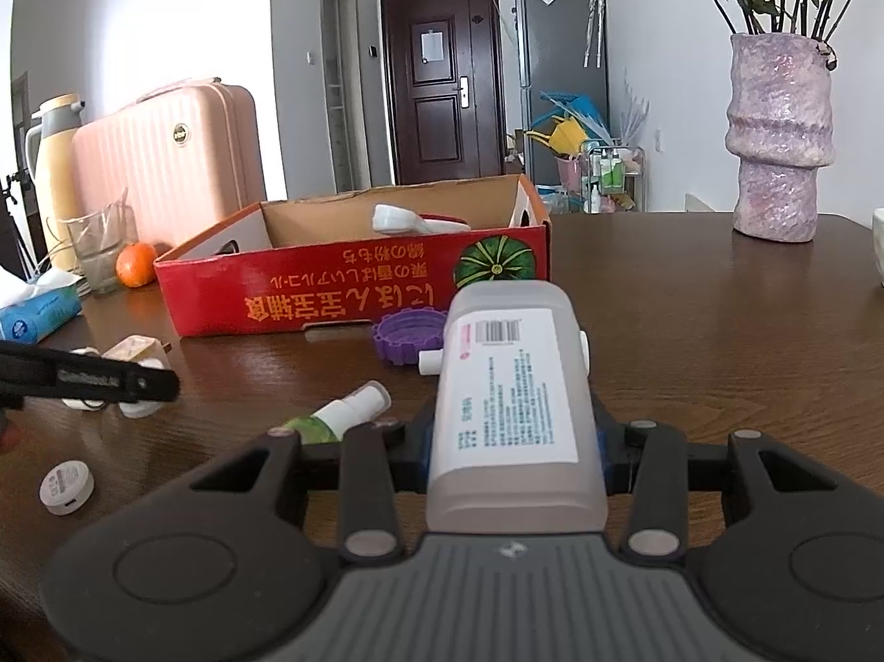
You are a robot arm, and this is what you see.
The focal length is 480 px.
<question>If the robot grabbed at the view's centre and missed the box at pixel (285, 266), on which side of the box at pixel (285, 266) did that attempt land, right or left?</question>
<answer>Right</answer>
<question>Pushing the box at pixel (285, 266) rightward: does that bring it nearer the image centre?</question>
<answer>Yes</answer>
